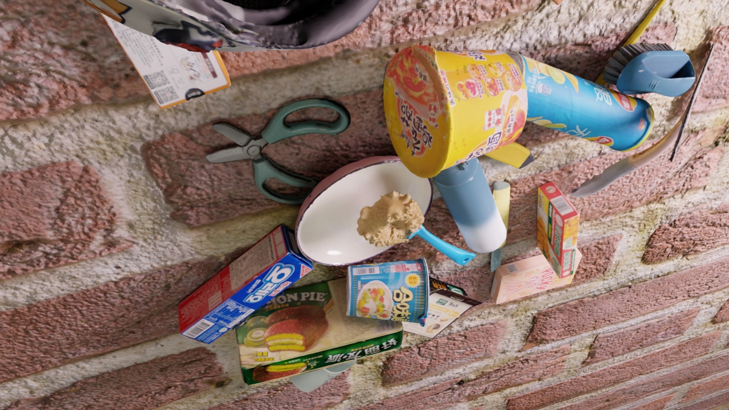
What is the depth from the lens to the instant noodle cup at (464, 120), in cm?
56.6
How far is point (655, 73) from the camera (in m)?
0.605
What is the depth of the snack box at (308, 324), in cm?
78.7
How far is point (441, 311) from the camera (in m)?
0.872
